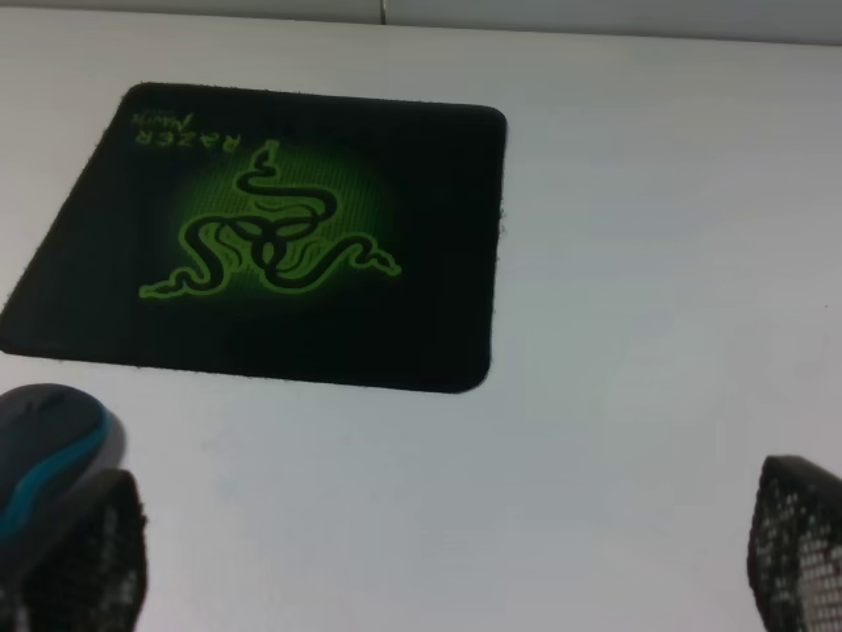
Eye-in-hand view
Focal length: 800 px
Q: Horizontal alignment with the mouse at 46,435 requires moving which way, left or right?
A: left
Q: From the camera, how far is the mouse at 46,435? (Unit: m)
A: ~0.378 m
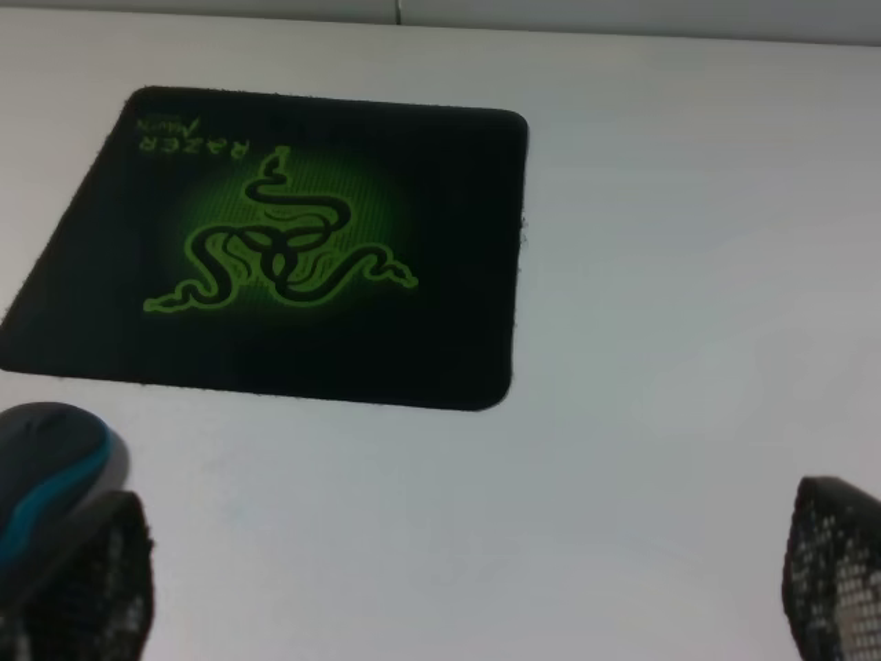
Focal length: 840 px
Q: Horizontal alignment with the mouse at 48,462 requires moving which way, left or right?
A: left
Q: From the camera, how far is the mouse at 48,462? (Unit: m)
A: ~0.375 m
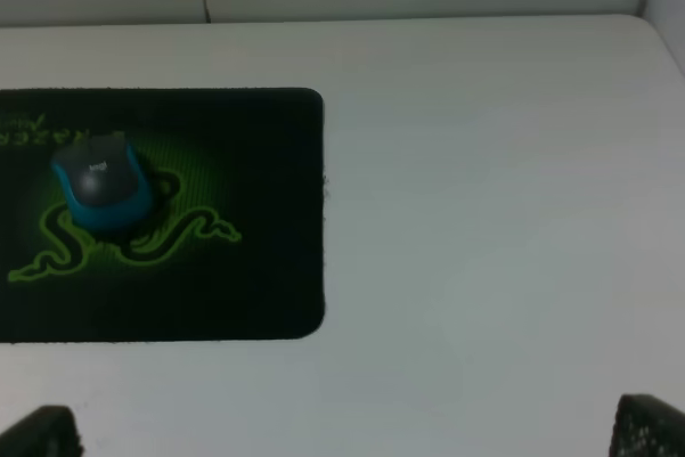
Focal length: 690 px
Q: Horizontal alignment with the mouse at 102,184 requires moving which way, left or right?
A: left
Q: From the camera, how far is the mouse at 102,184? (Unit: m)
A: ~0.453 m
